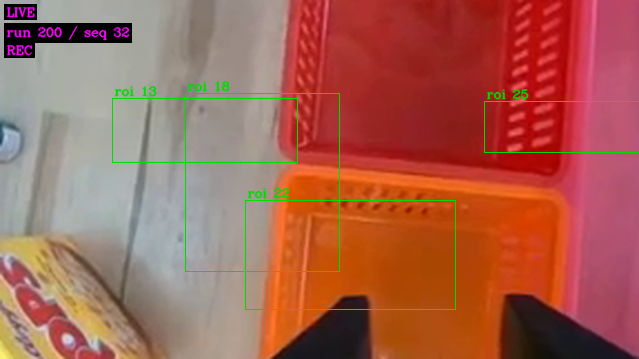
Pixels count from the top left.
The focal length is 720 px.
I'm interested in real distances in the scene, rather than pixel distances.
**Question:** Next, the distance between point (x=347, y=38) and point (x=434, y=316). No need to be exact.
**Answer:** Roughly 13 cm

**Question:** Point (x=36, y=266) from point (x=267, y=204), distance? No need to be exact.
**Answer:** Roughly 10 cm

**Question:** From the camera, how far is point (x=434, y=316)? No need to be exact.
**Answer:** Roughly 32 cm

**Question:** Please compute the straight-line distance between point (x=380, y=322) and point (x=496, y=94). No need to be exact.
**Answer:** Roughly 12 cm

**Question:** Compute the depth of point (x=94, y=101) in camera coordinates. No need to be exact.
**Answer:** Roughly 33 cm

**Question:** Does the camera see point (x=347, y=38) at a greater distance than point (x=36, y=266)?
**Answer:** Yes

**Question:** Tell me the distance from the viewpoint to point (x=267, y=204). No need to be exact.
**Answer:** Roughly 33 cm

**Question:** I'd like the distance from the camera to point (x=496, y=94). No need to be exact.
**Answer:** Roughly 33 cm

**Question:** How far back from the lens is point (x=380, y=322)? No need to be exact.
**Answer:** Roughly 32 cm

